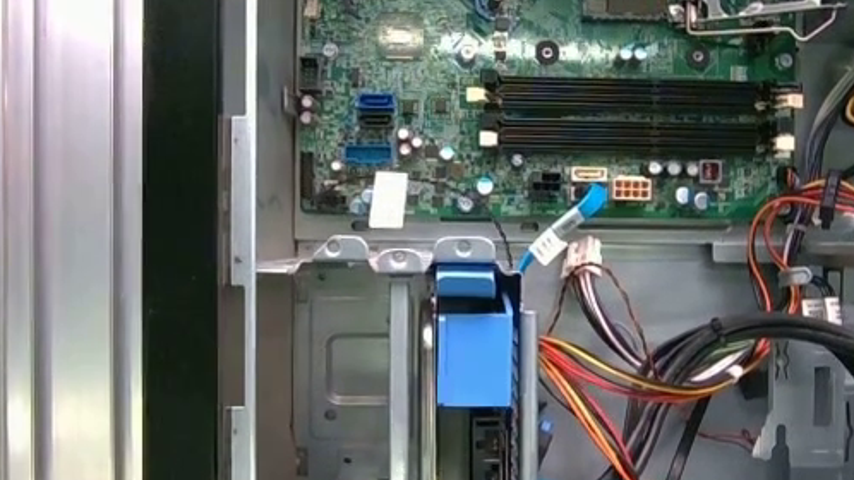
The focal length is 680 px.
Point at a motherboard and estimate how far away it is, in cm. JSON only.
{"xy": [503, 45], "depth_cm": 32.9}
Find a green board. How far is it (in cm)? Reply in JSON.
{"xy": [403, 40], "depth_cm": 32.6}
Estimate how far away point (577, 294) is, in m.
0.33
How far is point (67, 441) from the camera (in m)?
0.34
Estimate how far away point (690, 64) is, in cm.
33.3
